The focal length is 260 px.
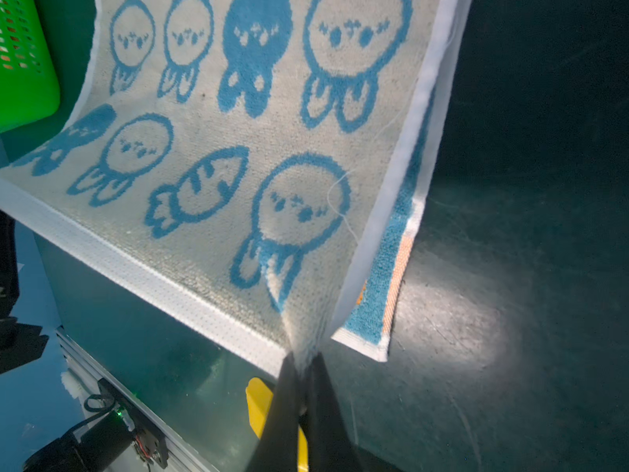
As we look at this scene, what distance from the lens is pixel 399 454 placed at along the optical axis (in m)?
0.192

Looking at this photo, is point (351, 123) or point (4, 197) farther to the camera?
point (4, 197)

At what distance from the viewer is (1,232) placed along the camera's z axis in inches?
6.18

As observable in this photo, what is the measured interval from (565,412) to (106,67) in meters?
0.330

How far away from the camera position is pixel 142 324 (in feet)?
1.076

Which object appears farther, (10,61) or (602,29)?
(10,61)

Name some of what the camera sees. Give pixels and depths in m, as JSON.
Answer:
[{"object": "yellow toy shovel", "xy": [256, 404], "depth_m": 0.231}]

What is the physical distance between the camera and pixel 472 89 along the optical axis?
4.37 inches

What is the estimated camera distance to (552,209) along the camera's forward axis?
4.45 inches

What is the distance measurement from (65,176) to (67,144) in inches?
1.18

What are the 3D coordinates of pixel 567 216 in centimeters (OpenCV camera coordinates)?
(10.0, -0.7, 11.2)

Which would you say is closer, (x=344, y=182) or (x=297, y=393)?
(x=297, y=393)

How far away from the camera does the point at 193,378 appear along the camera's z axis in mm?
304

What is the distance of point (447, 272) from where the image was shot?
139mm

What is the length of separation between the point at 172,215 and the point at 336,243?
8.3 centimetres

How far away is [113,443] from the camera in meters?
0.422

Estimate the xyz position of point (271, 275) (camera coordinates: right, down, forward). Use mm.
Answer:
(-18, 15, 109)
